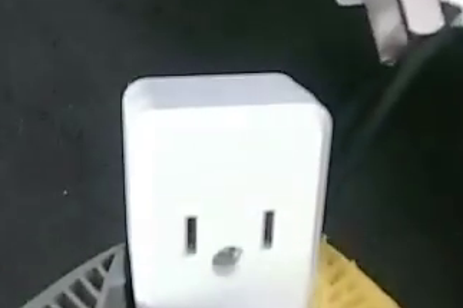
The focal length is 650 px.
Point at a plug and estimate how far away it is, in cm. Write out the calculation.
Position in the image: (224, 151)
Edges: (129, 242), (321, 235)
Apparent span = sqrt((321 - 129)^2 + (242 - 235)^2) = 192 px
True span ≈ 3.5 cm
Depth = focal length * true span / apparent span = 650 * 3.5 / 192 = 11.8 cm
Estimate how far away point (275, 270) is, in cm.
11.9
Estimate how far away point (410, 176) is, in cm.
17.1
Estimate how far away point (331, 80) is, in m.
0.17
